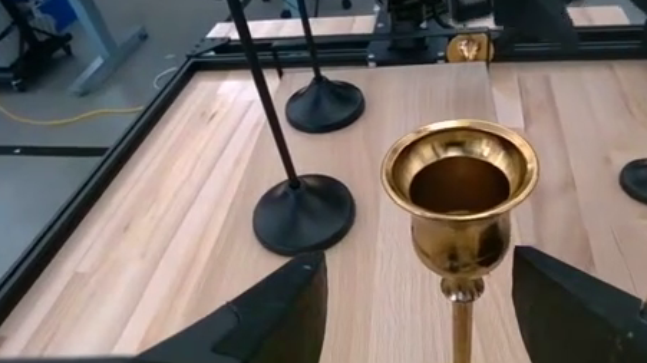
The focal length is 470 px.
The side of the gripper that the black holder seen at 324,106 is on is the left.
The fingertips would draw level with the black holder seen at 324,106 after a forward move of 30 centimetres.
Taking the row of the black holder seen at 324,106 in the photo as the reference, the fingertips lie below it.
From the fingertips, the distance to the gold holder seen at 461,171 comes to 3 centimetres.
